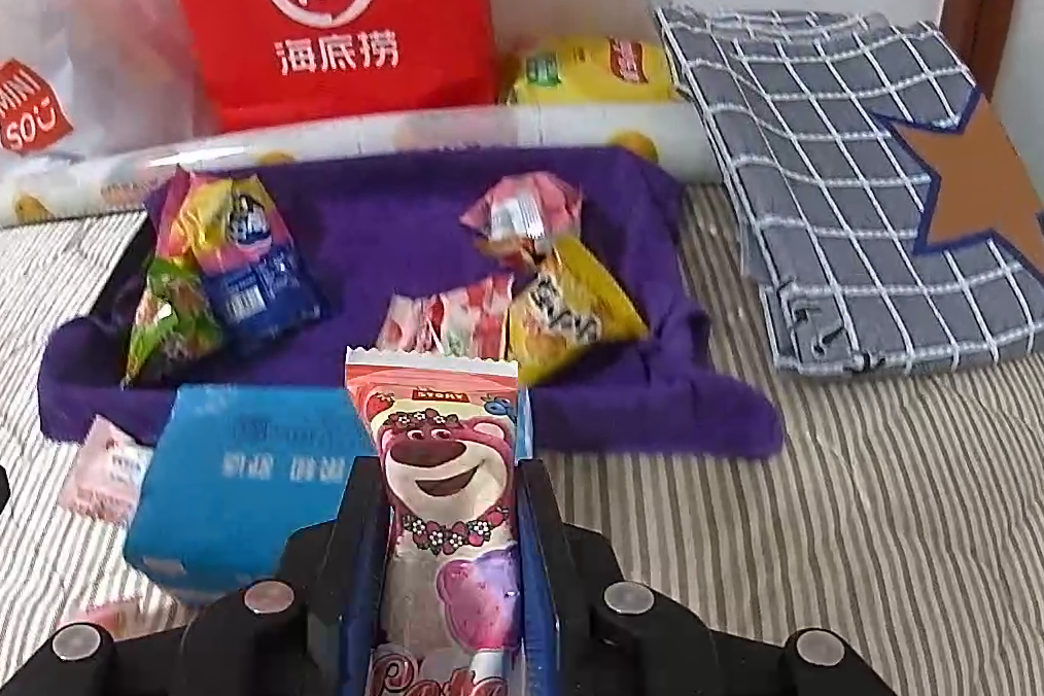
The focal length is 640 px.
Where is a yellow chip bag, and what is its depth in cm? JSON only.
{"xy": [576, 306], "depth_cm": 28.2}
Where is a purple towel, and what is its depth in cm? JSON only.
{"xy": [375, 227], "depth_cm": 41.3}
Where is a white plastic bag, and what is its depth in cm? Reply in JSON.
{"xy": [37, 55], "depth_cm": 38.9}
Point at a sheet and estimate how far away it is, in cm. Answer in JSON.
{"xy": [936, 519], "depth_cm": 22.7}
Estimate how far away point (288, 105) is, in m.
0.468
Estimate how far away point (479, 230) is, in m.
0.397
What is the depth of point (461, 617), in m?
0.096
